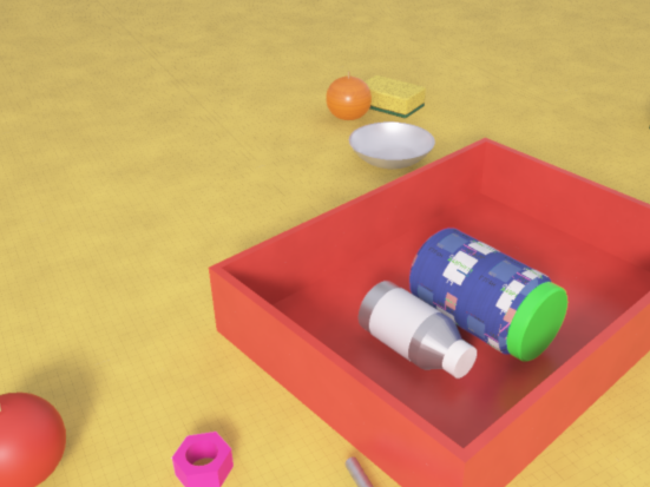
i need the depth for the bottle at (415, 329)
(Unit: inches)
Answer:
24.7
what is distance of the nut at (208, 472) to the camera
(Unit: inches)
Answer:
21.4
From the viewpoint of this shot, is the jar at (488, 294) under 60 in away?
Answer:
yep
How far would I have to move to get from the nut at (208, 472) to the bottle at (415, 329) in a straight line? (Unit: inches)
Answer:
8.1
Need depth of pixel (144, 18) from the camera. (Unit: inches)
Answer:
61.0
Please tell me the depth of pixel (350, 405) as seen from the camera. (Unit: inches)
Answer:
22.2
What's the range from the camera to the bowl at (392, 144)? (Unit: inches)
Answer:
40.2
